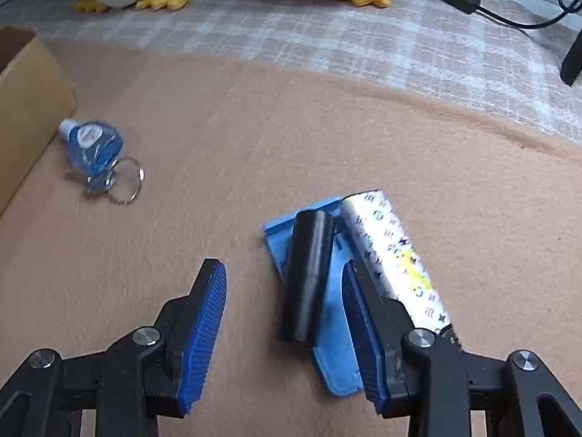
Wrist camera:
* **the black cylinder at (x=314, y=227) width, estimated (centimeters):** 1.5
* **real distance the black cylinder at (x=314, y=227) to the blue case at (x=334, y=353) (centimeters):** 5.0
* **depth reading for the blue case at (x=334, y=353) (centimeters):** 12.6
